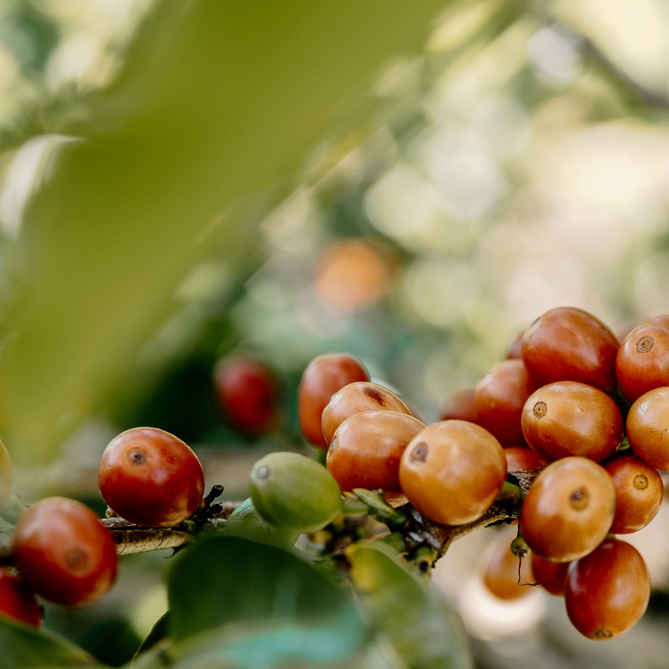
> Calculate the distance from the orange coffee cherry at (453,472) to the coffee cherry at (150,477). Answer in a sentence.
The distance separating the orange coffee cherry at (453,472) and the coffee cherry at (150,477) is roughly 4.7 cm.
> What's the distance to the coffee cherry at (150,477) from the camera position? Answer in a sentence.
The distance between the lens and the coffee cherry at (150,477) is 19.6 cm.
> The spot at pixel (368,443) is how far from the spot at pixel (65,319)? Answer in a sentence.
The spot at pixel (65,319) and the spot at pixel (368,443) are 11.1 cm apart.
